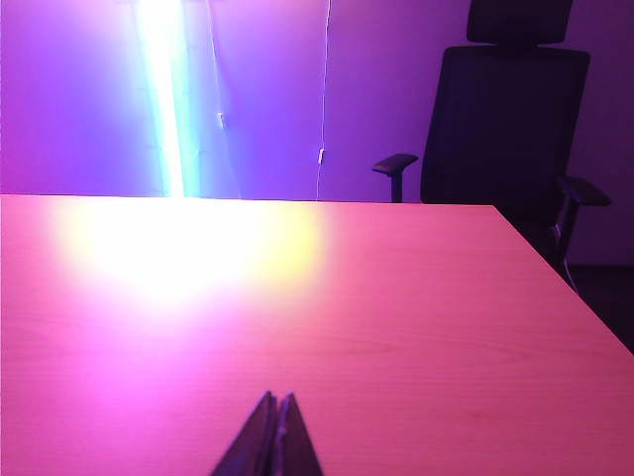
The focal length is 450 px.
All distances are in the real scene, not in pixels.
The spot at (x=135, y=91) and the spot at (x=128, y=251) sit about 149 centimetres from each other.
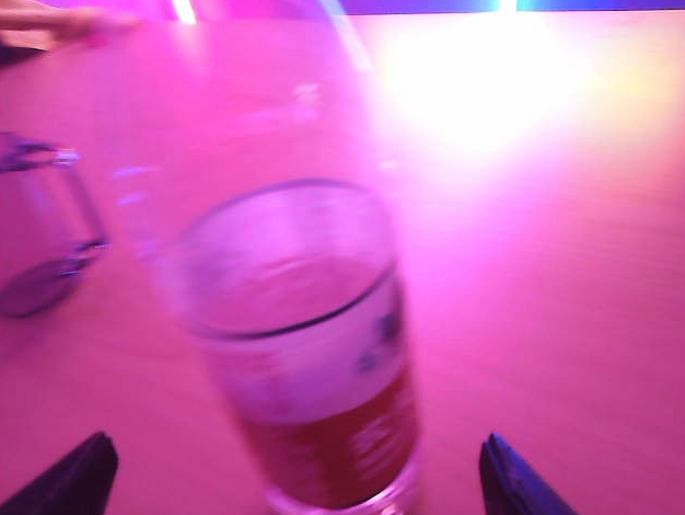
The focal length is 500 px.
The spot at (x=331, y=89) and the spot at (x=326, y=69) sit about 7 centimetres from each other.
